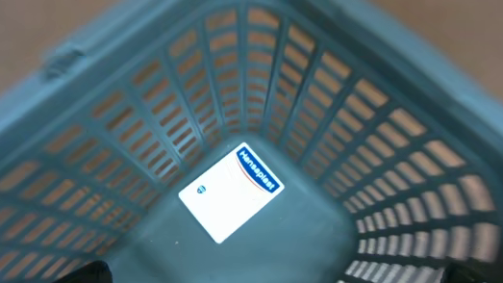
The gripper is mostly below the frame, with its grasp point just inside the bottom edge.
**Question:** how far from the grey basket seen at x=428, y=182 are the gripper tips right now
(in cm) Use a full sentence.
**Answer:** The grey basket seen at x=428, y=182 is located 20 cm from the end effector's fingertips.

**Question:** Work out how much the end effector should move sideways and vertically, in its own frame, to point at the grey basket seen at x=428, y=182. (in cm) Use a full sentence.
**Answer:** The sideways and vertical offset from the gripper's axis to the grey basket seen at x=428, y=182 is 12 cm to the right and 5 cm down.

